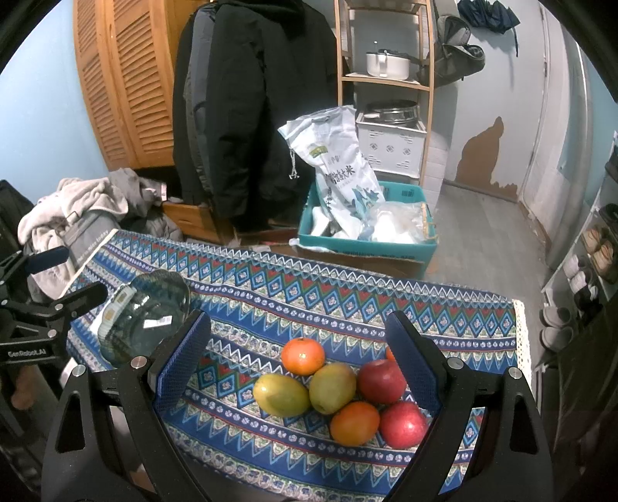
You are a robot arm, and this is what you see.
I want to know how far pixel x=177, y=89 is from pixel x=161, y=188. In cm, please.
58.7 centimetres

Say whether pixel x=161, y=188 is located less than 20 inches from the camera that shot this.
no

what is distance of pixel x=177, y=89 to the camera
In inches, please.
21.5 inches

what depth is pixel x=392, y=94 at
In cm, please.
77.0 centimetres

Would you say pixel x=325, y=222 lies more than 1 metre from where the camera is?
no

